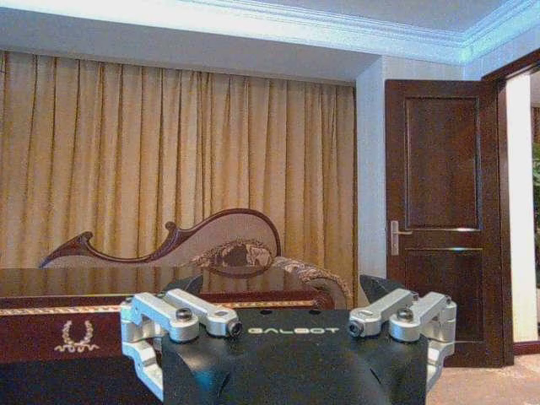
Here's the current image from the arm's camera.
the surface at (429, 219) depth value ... 2.33 m.
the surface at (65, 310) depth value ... 0.78 m.
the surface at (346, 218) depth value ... 3.28 m.
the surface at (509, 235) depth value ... 2.33 m.
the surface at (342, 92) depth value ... 3.36 m.
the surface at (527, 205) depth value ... 2.54 m.
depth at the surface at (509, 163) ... 2.52 m.
